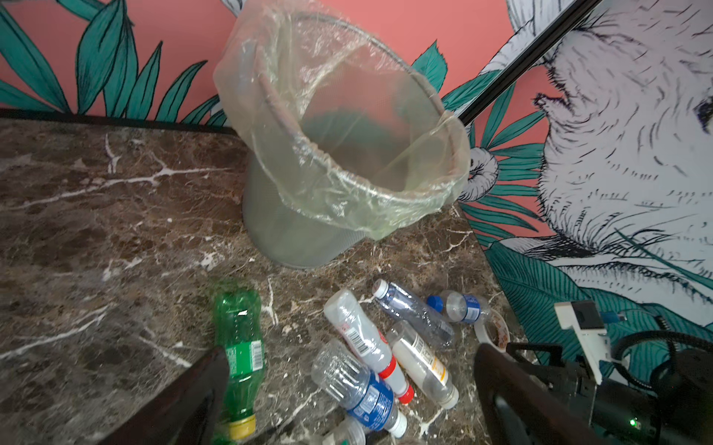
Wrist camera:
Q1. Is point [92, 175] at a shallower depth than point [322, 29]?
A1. No.

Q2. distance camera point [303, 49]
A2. I'd estimate 0.318 metres.

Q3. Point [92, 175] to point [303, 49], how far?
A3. I'd say 0.357 metres.

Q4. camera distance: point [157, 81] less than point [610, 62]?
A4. Yes.

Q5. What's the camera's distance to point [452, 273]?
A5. Roughly 0.643 metres.

